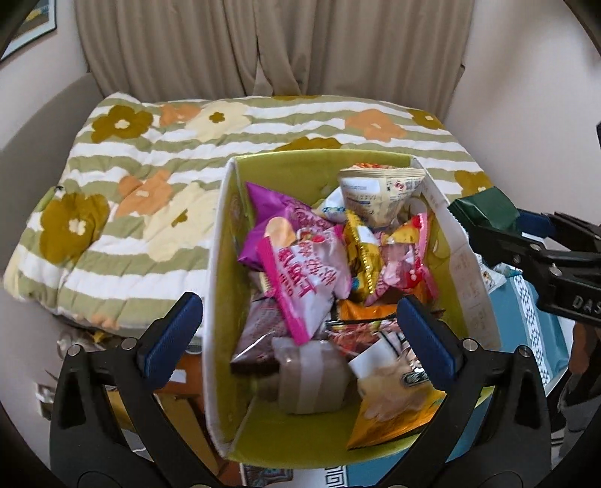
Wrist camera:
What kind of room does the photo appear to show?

A bedroom

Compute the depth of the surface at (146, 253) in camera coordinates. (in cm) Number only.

49.9

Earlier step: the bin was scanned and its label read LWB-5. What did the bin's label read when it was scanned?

LWB-5

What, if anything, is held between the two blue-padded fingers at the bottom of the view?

Nothing

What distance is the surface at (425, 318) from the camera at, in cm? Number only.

8.2

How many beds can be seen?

One

